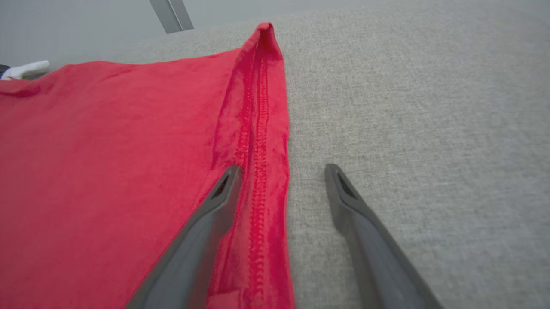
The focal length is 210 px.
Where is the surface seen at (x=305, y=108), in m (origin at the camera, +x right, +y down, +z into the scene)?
(0.018, -0.027, 0.128)

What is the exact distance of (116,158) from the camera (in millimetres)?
117

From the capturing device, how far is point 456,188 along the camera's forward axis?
89 mm

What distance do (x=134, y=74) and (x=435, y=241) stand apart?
0.209m

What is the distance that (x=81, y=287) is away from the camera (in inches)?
3.19

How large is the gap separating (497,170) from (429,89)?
5.8cm

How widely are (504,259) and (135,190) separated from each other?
15.7 cm

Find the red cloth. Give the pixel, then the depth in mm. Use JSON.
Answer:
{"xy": [107, 150], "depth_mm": 121}

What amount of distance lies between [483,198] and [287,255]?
0.084 meters

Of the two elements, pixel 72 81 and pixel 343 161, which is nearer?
pixel 343 161

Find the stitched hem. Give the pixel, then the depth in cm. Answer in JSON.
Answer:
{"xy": [260, 128], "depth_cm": 11.8}

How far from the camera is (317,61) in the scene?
6.19 inches

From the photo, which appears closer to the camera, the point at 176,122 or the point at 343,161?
the point at 343,161

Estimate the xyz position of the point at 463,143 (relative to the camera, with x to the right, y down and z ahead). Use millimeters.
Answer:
(92, -4, 101)

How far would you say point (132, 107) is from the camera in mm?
139

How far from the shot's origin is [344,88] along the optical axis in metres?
0.135

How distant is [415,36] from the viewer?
16.5 centimetres

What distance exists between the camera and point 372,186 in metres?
0.094

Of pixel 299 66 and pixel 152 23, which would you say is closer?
pixel 299 66
